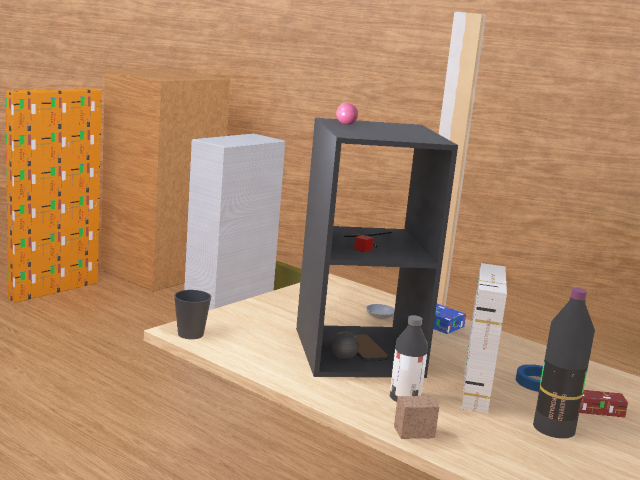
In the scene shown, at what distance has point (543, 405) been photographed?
1776mm

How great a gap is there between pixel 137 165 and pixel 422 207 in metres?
2.553

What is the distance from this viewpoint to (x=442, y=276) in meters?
3.376

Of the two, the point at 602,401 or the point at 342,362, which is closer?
the point at 602,401

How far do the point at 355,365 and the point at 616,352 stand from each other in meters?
2.555

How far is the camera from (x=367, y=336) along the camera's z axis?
7.095 feet

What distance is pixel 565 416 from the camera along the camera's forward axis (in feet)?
5.767

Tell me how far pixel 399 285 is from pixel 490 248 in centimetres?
289.3

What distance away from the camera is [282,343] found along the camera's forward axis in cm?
212.1

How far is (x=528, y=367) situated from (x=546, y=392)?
11.56 inches

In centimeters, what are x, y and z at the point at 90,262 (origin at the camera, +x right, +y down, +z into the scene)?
(-117.3, 11.5, 436.2)

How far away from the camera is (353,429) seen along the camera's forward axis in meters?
1.745

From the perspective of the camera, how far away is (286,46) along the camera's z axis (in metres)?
4.865

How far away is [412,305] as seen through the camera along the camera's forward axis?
209.5cm

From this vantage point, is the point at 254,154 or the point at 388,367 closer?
the point at 388,367

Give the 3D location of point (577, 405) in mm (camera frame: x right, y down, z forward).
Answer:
(532, 342, 1761)

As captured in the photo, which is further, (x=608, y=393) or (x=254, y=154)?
(x=254, y=154)

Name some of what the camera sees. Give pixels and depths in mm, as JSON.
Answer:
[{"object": "bottle", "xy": [409, 361], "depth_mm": 1832}, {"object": "phone", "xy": [369, 349], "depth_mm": 2083}]
